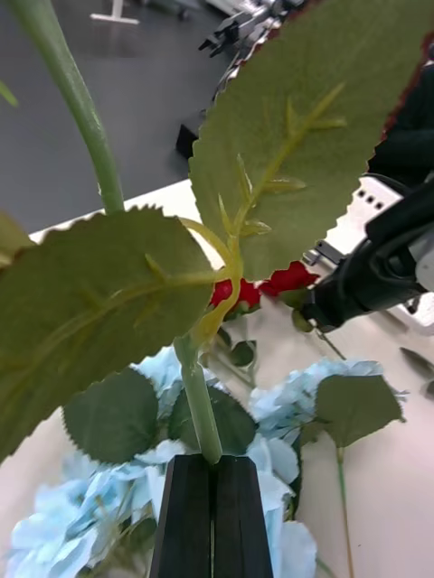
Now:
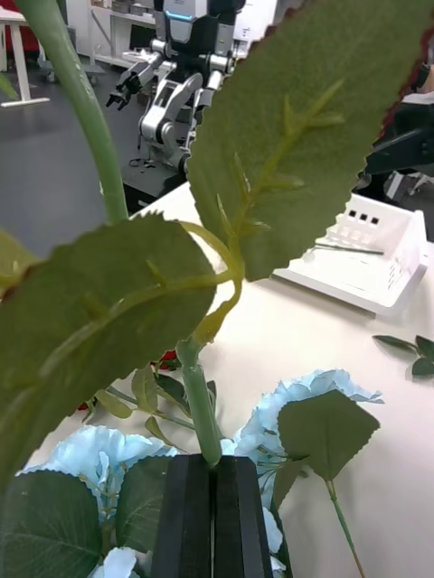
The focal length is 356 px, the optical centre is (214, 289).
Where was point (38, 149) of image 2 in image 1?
[117, 73]
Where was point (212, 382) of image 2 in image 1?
[254, 342]
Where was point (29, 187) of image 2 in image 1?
[100, 109]
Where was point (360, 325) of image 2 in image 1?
[392, 334]
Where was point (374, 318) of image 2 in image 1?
[406, 332]
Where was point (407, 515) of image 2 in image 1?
[388, 497]
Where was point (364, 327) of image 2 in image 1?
[395, 337]
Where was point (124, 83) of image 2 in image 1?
[223, 30]
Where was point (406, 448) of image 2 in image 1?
[402, 447]
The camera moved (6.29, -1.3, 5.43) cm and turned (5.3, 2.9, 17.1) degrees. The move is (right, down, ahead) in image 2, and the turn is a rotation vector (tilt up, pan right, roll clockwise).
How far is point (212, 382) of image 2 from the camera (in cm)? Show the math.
In image 1: (254, 342)
Lens distortion: small
With the camera's turn undone = (254, 342) rotated by (-5.3, -2.9, -17.1) degrees = (255, 364)
Parallax in x = 255 - 212 = 43 px
Pixels from centre = 255 - 214 = 41 px
Depth = (focal length * move right - pixels from centre * move ahead) / parallax = (356 * 6.29 - 41 * 5.43) / 43 = (2239.24 - 222.63) / 43 = 2016.61 / 43 = 46.9 cm
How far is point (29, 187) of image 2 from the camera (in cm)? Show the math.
In image 1: (100, 109)
Lens distortion: small
With the camera's turn undone = (100, 109) rotated by (-5.3, -2.9, -17.1) degrees = (42, 188)
Parallax in x = 42 - 29 = 13 px
Pixels from centre = 42 - 214 = -172 px
Depth = (focal length * move right - pixels from centre * move ahead) / parallax = (356 * 6.29 - (-172) * 5.43) / 13 = (2239.24 - (-933.96)) / 13 = 3173.2 / 13 = 244.1 cm
